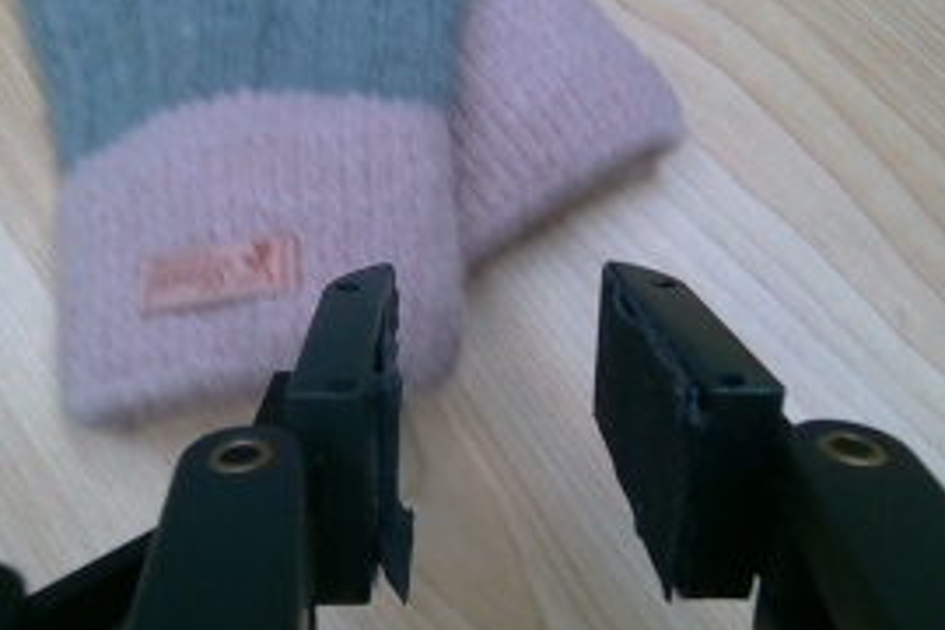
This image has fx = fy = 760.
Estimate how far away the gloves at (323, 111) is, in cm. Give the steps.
True size ≈ 13.2 cm
Edge pixels: (54, 139), (663, 77)
Size in the image = sqrt((663 - 54)^2 + (139 - 77)^2) = 612 px
Distance = focal length * true size / size in the image = 760 * 13.2 / 612 = 16.4 cm
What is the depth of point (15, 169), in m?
0.166
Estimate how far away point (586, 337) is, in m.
0.159
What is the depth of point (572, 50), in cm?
16.6
